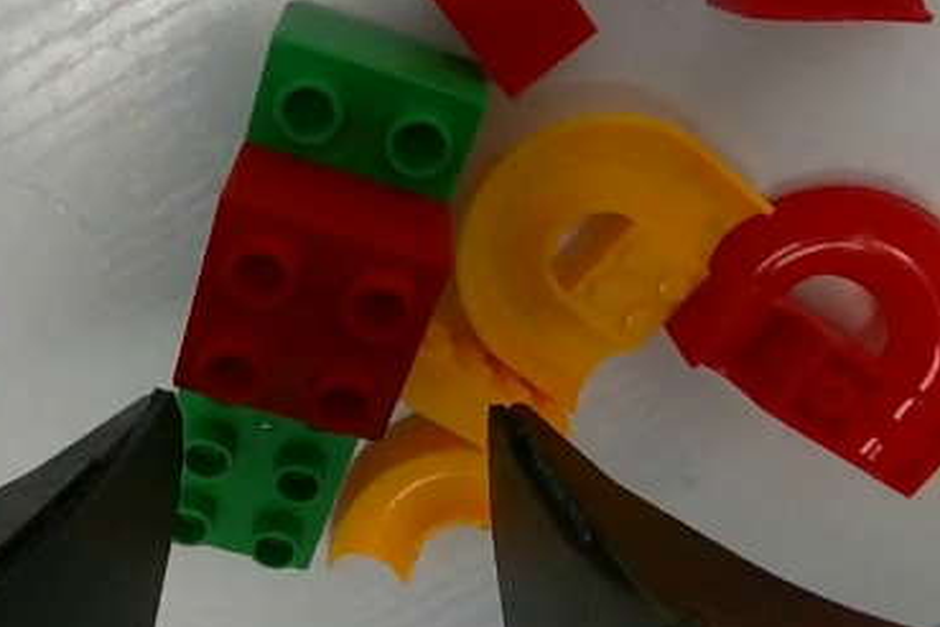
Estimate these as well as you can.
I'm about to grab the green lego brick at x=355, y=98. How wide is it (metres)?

0.022 metres.

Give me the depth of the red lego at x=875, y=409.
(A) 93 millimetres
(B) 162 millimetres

B

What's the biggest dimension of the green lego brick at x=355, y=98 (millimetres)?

31 millimetres.

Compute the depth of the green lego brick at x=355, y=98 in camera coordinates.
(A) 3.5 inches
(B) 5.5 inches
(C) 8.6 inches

B

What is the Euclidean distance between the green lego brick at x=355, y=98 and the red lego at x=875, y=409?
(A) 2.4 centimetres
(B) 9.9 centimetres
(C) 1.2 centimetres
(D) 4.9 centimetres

B

